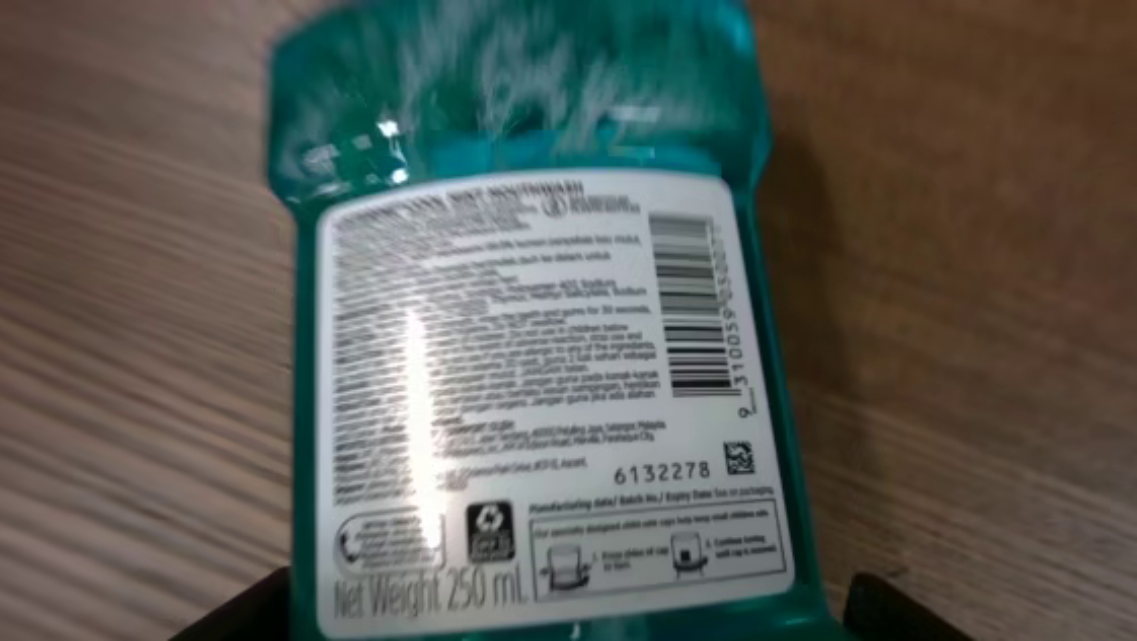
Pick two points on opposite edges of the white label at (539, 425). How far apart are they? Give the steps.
Physical size ≈ 5.2 cm
Edges: (514, 174), (559, 619)
Apparent size = √((559 - 514)² + (619 - 174)²) = 447 px
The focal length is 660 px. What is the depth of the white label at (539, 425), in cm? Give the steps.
Distance from the camera = focal length × physical size / apparent size = 660 × 5.2 / 447 = 7.7 cm
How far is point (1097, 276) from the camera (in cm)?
12.7
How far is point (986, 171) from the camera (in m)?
0.128
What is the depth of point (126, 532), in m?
0.153
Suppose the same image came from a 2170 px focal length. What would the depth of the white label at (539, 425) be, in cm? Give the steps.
Distance from the camera = focal length × physical size / apparent size = 2170 × 5.2 / 447 = 25.2 cm
